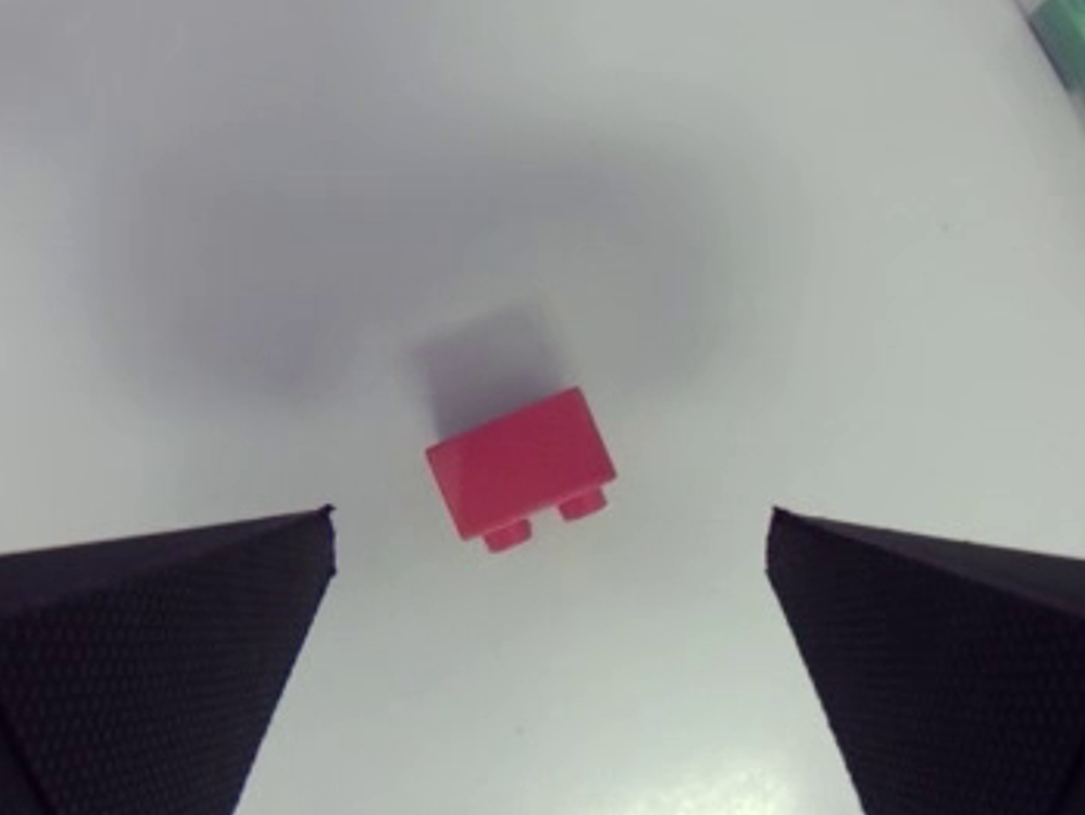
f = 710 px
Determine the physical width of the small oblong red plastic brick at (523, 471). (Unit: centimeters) 2
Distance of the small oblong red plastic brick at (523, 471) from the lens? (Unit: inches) 5
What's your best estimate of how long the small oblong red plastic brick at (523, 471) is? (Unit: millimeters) 32
